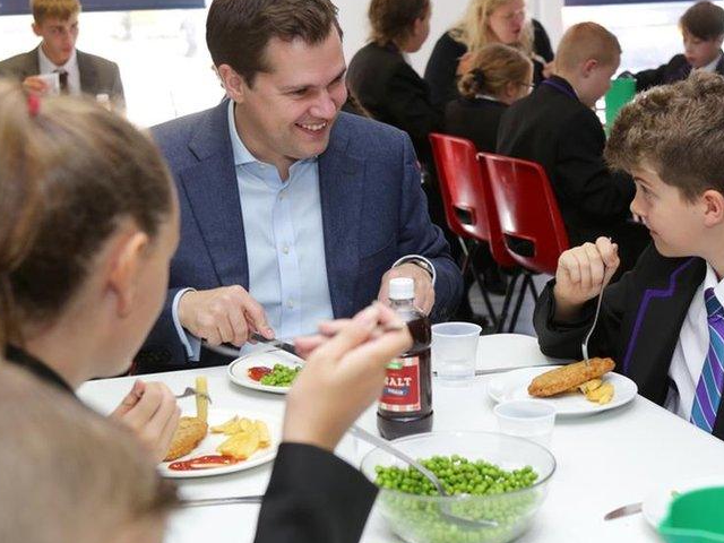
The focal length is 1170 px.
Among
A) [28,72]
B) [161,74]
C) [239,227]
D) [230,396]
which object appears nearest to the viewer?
[230,396]

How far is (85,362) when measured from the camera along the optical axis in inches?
45.7

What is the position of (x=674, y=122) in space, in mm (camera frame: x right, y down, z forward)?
(582, -277, 2149)

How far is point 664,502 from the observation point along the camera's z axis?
1420 millimetres

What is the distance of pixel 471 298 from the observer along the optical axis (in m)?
6.09

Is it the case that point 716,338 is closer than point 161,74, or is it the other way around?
point 716,338

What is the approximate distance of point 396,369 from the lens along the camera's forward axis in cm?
173

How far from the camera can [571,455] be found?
1.67 m

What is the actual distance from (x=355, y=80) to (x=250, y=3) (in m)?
3.45

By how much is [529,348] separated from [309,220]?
57 cm

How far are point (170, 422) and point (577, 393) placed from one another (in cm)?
70

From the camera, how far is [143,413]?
1525 mm

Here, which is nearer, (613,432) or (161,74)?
(613,432)

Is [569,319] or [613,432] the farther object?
[569,319]

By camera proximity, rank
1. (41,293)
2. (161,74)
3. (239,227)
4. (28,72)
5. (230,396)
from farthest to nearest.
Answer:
(161,74), (28,72), (239,227), (230,396), (41,293)

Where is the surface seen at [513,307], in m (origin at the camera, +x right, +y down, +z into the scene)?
(0.76, 0.18, 5.83)

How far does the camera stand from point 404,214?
2.63 m

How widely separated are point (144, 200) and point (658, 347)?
1.25 meters

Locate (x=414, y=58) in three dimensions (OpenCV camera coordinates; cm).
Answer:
(37, -149, 818)

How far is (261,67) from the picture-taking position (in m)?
2.38

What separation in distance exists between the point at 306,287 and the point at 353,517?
4.64 feet

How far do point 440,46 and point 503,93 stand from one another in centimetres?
121

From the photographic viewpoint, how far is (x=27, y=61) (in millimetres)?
6427
